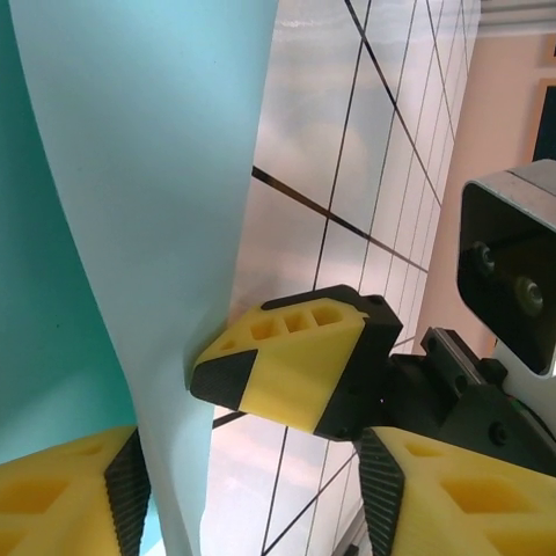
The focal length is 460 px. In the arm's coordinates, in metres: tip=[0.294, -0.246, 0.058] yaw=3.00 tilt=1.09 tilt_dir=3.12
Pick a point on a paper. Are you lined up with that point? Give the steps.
Paper: at (144, 89)
Going straight down, the gripper lands at: (81, 384)
Offset right in the picture ≈ 0.031 m
Offset up in the picture ≈ 0.070 m
Picture right, in the arm's axes = (cos(yaw), sin(yaw)) = (cos(3.00), sin(3.00)) = (-0.990, 0.141)
Picture up, in the arm's axes = (-sin(yaw), cos(yaw)) = (-0.141, -0.990)
Move = offset right * picture right + offset up * picture up = 0.031 * (-0.990, 0.141) + 0.070 * (-0.141, -0.990) = (-0.041, -0.065) m
New position = tip + move = (0.294, -0.246) + (-0.041, -0.065) = (0.253, -0.311) m
Length of the move = sqrt((-0.041)^2 + (-0.065)^2) = 0.077 m
Lined up (within 0.02 m)? 0.077 >= 0.02, so no
